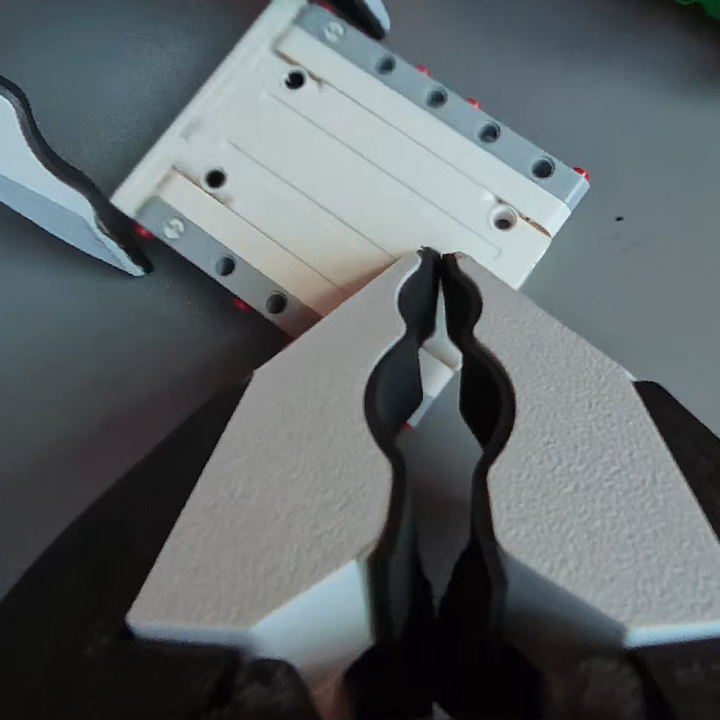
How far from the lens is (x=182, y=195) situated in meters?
0.17

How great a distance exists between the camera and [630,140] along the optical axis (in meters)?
0.15

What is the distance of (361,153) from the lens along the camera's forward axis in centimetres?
15.9

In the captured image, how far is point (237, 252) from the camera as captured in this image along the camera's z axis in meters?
0.16

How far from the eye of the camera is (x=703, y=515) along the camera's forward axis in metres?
0.07

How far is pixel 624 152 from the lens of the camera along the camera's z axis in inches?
6.07

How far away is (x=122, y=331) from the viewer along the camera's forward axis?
0.603 ft
